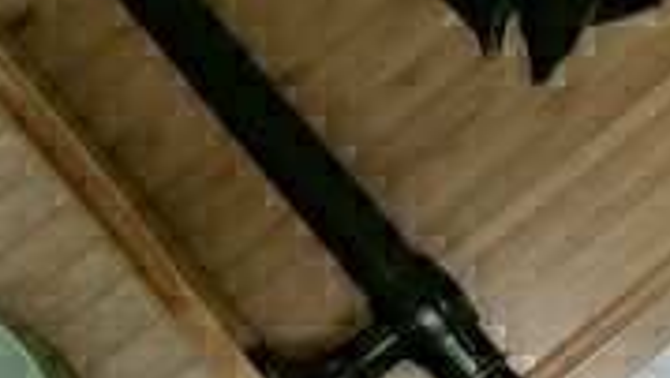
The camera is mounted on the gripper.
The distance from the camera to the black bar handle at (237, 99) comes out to 37.5 cm.
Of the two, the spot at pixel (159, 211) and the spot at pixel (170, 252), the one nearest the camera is the spot at pixel (170, 252).
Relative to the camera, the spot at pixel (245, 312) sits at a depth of 43.1 cm.
